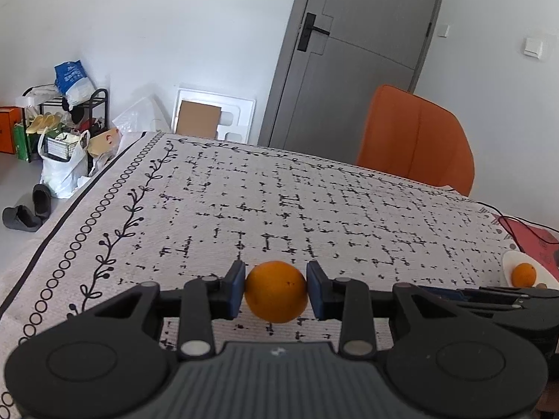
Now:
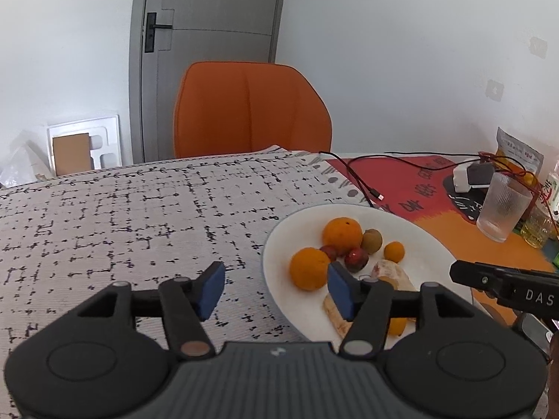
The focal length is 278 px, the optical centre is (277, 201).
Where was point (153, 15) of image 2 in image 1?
[313, 16]
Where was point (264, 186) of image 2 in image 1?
[463, 222]
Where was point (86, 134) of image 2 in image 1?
[219, 108]
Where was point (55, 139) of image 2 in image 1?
[184, 103]
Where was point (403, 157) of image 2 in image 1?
[529, 225]
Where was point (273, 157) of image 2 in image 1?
[455, 197]
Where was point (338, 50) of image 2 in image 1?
[480, 106]
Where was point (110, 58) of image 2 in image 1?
[262, 44]
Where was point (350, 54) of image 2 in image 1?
[490, 114]
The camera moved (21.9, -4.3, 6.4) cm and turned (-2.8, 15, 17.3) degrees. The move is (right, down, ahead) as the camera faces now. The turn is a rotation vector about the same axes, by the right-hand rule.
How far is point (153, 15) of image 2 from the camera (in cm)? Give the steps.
In image 1: (313, 16)
Lens distortion: too large to triangulate
Estimated depth ≈ 113.6 cm
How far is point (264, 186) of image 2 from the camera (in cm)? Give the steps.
In image 1: (463, 222)
Lens distortion: too large to triangulate
Estimated depth ≈ 40.1 cm
